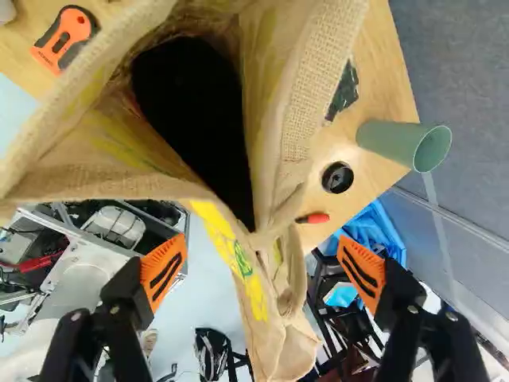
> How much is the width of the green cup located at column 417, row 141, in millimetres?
81 mm.
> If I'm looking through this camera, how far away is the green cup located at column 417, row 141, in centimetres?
33.1 cm.
